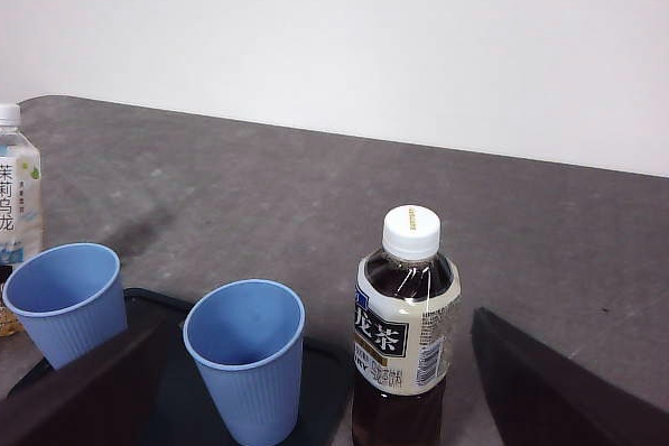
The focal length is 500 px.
In a selfie-style mirrored version of this photo, is the tray at (184, 439) on the left side?
A) no
B) yes
Answer: A
To keep a napkin apart from the tray at (184, 439), which side of the photo, left or right, should it be placed on?
A) left
B) right
Answer: B
When laying out callouts, which side of the bottle at (408, 282), left or right, is nearer the gripper?
A) left
B) right
Answer: A
